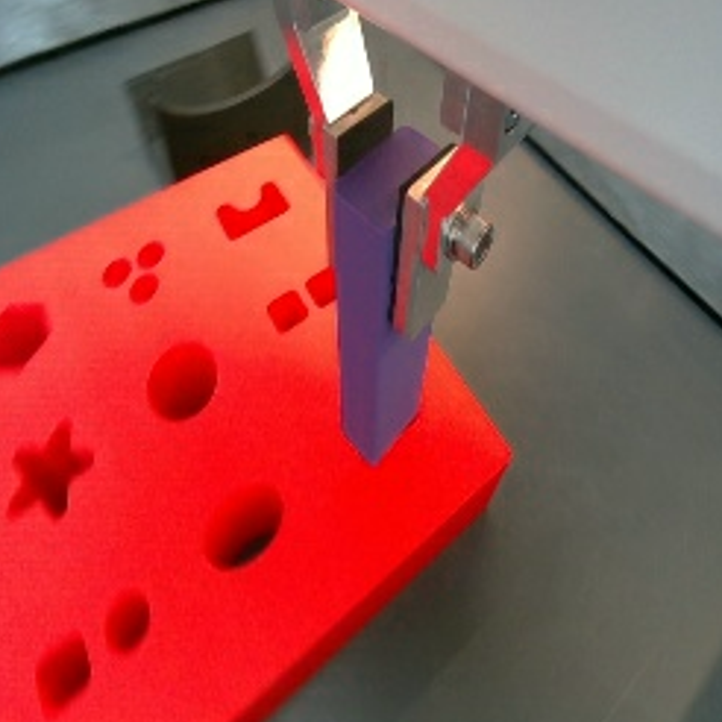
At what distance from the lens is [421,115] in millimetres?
424

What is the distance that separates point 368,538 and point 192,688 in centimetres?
8.1

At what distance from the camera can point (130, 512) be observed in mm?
199

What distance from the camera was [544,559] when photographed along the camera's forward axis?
0.250m

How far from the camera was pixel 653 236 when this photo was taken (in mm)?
354

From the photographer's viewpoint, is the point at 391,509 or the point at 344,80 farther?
the point at 391,509

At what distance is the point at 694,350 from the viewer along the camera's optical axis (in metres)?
0.318

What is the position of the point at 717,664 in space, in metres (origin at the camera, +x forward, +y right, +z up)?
(0.231, 0.180, -0.115)

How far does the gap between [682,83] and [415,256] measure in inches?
2.62

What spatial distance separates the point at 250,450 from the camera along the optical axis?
21.5 cm

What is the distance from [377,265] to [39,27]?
19.34 inches

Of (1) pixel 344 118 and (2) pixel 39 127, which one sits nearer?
(1) pixel 344 118

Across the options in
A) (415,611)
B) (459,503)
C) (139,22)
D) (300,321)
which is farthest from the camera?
(139,22)

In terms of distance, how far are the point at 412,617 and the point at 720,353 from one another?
25.9 cm

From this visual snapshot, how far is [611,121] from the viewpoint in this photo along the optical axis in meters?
0.063

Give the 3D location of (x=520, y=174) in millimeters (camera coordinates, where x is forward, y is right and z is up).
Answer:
(393, 136, 119)

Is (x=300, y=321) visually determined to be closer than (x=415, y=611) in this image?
No

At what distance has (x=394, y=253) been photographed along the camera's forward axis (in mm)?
125

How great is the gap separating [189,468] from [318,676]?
9.7 centimetres

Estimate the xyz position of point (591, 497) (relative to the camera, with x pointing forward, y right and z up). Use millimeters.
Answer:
(267, 134, -60)

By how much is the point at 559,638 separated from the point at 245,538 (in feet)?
0.540

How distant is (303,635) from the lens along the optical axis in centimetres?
18.1

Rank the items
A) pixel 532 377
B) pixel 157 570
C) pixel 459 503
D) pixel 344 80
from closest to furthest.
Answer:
pixel 344 80 < pixel 157 570 < pixel 459 503 < pixel 532 377
